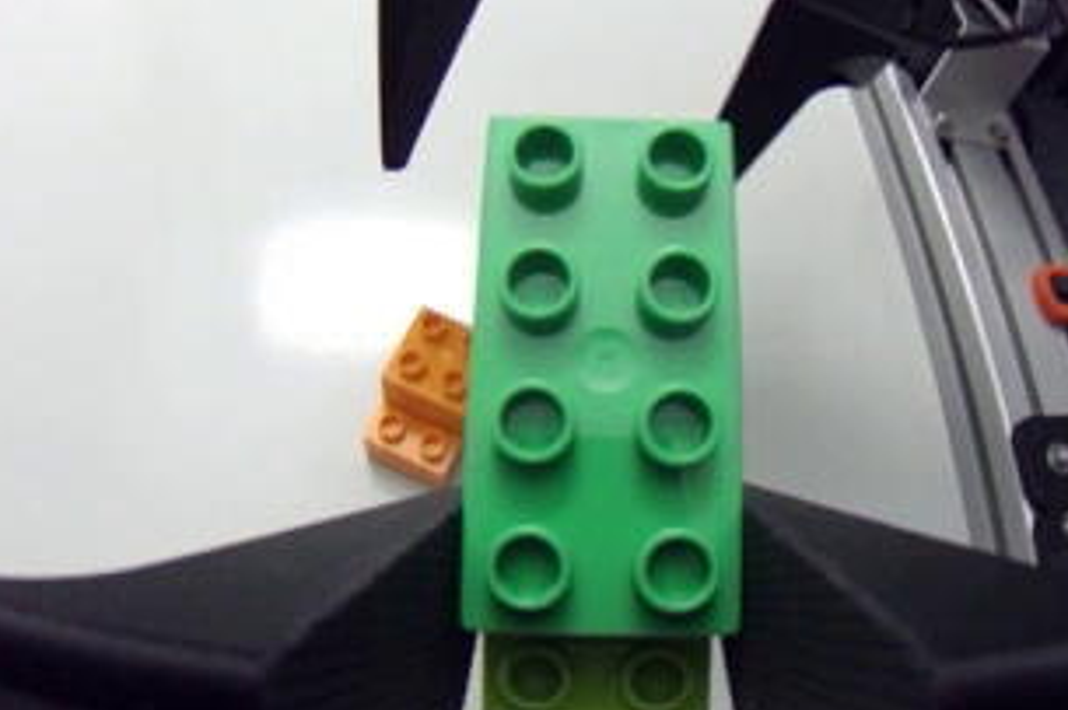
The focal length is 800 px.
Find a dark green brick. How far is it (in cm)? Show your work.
Position in the image: (611, 365)
Opposite edges: (474, 395), (740, 395)
Size in the image = 740 - 474 = 266 px
Real size ≈ 3.2 cm
Distance = focal length · real size / size in the image = 800 · 3.2 / 266 = 9.6 cm
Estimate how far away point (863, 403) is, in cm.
32.5
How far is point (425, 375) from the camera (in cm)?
25.5
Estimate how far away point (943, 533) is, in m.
0.30
